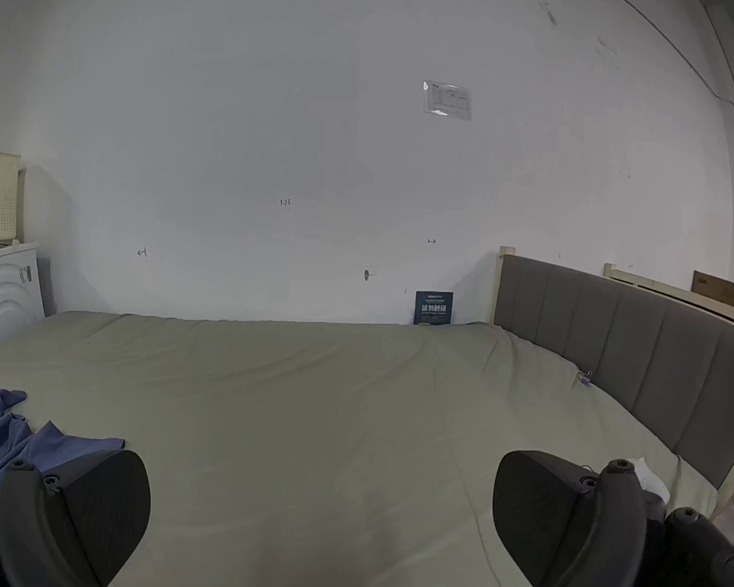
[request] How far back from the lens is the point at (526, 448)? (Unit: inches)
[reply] 19.9
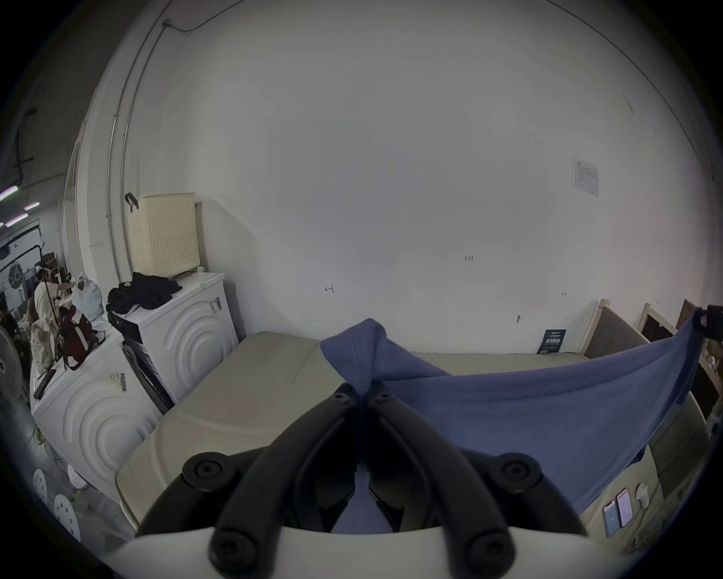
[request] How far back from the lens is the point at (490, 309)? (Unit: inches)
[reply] 36.3
